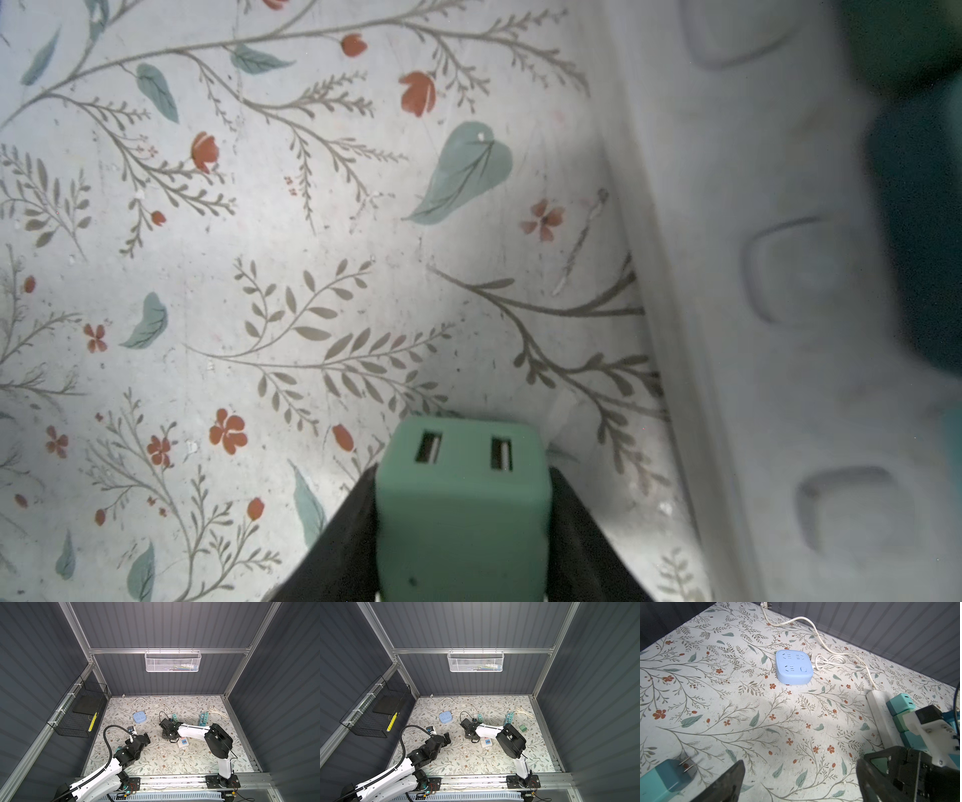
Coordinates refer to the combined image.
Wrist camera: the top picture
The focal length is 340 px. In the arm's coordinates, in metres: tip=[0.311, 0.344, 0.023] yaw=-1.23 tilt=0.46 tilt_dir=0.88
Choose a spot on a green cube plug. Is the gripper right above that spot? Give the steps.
Green cube plug: pixel (464, 521)
Going straight down, the gripper lands at: (459, 486)
Offset right in the image ≈ 0.006 m
Offset up in the image ≈ 0.004 m
Image right, in the arm's axes = (cos(yaw), sin(yaw)) = (cos(-1.23), sin(-1.23)) = (0.334, -0.942)
Image up, in the arm's axes = (-sin(yaw), cos(yaw)) = (0.942, 0.334)
Move = offset right × image right + offset up × image up = 0.006 × (0.334, -0.942) + 0.004 × (0.942, 0.334) = (0.006, -0.004) m
New position = tip + move = (0.311, 0.344) + (0.006, -0.004) = (0.317, 0.340) m
Length of the move = √(0.006² + (-0.004)²) = 0.007 m
Lined up (within 0.02 m)? 0.007 < 0.02, so yes
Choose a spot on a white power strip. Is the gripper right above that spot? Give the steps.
White power strip: pixel (755, 209)
Going straight down, the gripper lands at: (459, 486)
Offset right in the image ≈ 0.056 m
Offset up in the image ≈ 0.066 m
Image right, in the arm's axes = (cos(yaw), sin(yaw)) = (cos(-1.23), sin(-1.23)) = (0.334, -0.942)
Image up, in the arm's axes = (-sin(yaw), cos(yaw)) = (0.942, 0.334)
Move = offset right × image right + offset up × image up = 0.056 × (0.334, -0.942) + 0.066 × (0.942, 0.334) = (0.081, -0.031) m
New position = tip + move = (0.311, 0.344) + (0.081, -0.031) = (0.392, 0.313) m
Length of the move = √(0.081² + (-0.031)²) = 0.087 m
Lined up (within 0.02 m)? 0.087 ≥ 0.02, so no
